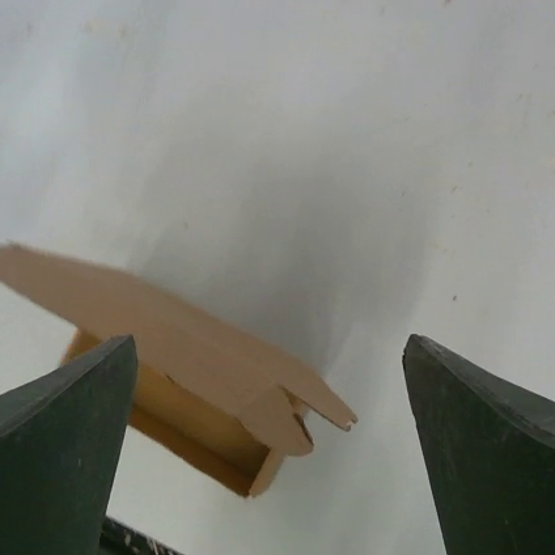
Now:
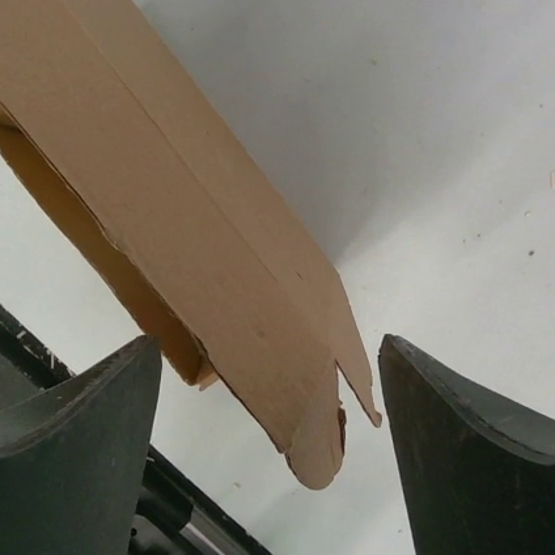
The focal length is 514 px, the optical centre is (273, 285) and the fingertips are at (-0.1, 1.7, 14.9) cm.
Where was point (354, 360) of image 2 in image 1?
[311, 391]
